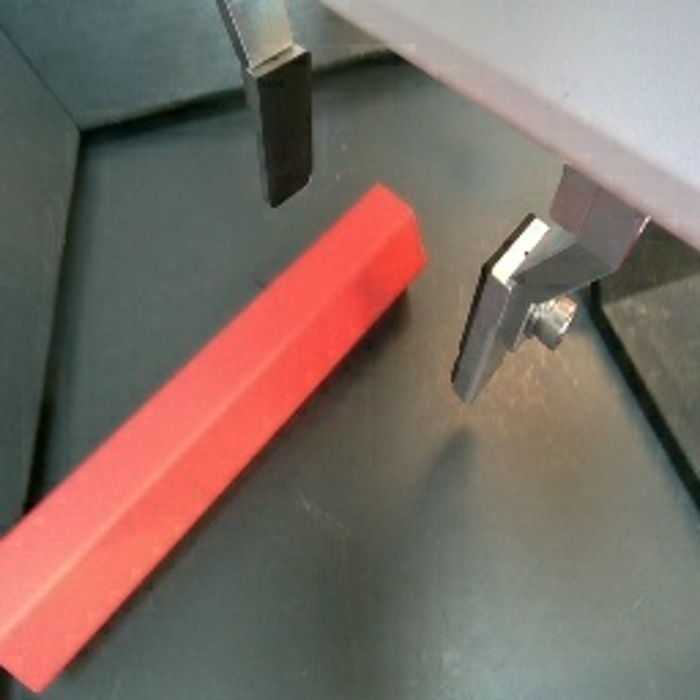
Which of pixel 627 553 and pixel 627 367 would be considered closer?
pixel 627 553

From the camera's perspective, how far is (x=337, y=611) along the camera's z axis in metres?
0.12

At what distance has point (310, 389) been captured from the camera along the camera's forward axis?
0.459 ft

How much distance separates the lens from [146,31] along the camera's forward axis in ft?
0.71

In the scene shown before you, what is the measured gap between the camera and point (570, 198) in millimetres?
90

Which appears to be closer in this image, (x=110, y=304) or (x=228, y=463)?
(x=228, y=463)

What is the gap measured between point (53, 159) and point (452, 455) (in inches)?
7.95

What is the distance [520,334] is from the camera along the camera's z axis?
114 mm

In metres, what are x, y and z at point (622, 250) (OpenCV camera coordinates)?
(0.056, -0.015, 0.085)

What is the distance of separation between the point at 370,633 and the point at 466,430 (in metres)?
0.06

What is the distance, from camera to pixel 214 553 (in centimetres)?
13.3

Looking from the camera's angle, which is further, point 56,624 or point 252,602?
point 252,602

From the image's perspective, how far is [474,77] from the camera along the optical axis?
7.0cm

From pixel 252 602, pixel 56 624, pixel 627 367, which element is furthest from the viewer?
pixel 627 367

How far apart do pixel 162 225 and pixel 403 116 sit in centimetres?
12.8

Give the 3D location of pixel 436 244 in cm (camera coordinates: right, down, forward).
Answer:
(4.0, -3.5, 18.3)

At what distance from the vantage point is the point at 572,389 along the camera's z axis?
0.15 metres

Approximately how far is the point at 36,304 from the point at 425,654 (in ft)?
0.55

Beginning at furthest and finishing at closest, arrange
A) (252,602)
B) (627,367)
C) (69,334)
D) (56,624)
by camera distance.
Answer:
(69,334), (627,367), (252,602), (56,624)

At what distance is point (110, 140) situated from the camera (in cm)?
22.6

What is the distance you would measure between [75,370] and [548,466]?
0.571 feet

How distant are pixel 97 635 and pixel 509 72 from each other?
14.8cm

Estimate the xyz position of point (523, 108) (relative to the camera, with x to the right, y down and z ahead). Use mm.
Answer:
(28, -29, 66)
